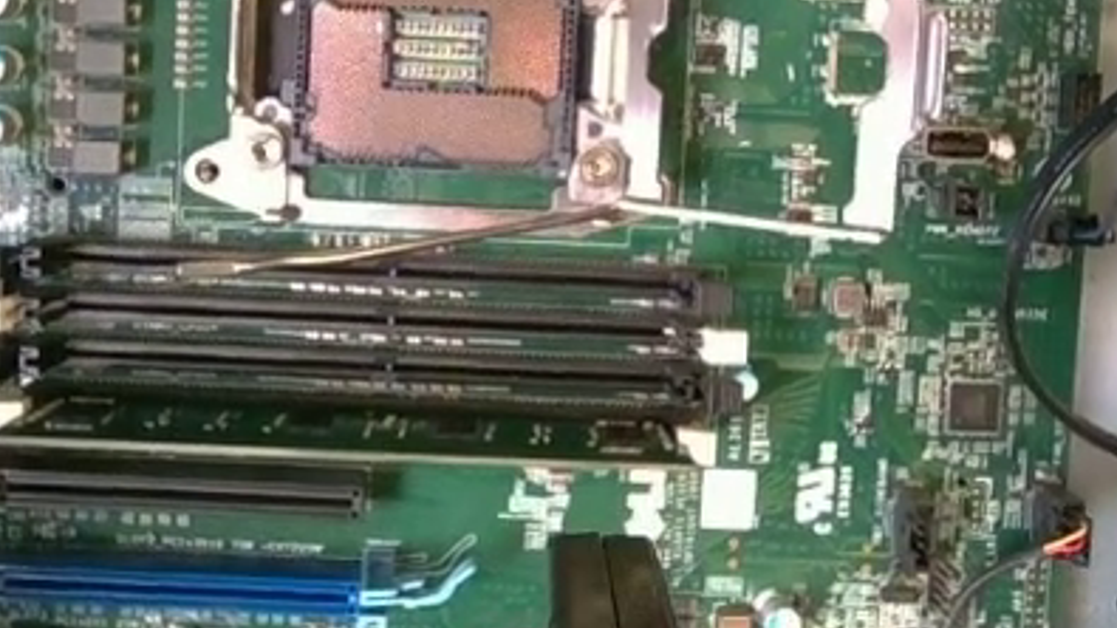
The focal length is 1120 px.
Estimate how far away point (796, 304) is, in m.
0.240
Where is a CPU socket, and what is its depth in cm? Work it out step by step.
Pixel: (411, 49)
Endpoints: (230, 40), (645, 58)
Span in the image = √((645 − 230)² + (58 − 40)²) = 415 px
True span ≈ 8.6 cm
Distance = focal length × true span / span in the image = 1120 × 8.6 / 415 = 23.2 cm
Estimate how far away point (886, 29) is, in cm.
19.1
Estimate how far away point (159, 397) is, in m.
0.235
